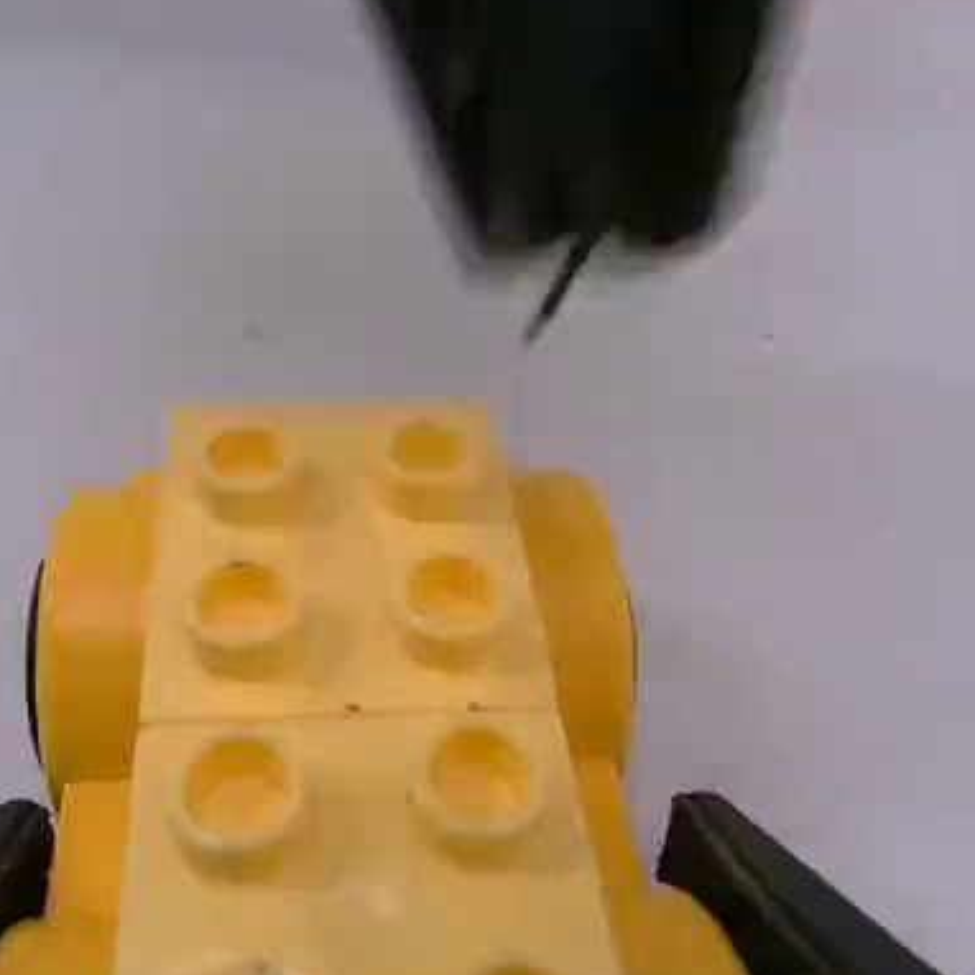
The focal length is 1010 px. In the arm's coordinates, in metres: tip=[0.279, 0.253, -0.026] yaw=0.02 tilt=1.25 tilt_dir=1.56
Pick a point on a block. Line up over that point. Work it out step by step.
Block: at (361, 897)
Spot straight below the gripper: (375, 856)
Error right in the picture ≈ -0.003 m
Error up in the picture ≈ -0.017 m
Picture right, in the arm's axes = (cos(yaw), sin(yaw)) = (cos(0.02), sin(0.02)) = (1.000, 0.020)
Picture up, in the arm's axes = (-sin(yaw), cos(yaw)) = (-0.020, 1.000)
Move = error right × picture right + error up × picture up = -0.003 × (1.000, 0.020) + (-0.017) × (-0.020, 1.000) = (-0.003, -0.017) m
Goal = tip + move = (0.279, 0.253) + (-0.003, -0.017) = (0.276, 0.236) m
Length of the move = √((-0.003)² + (-0.017)²) = 0.017 m
Lined up before the move (within 0.02 m)? 0.017 < 0.02, so yes
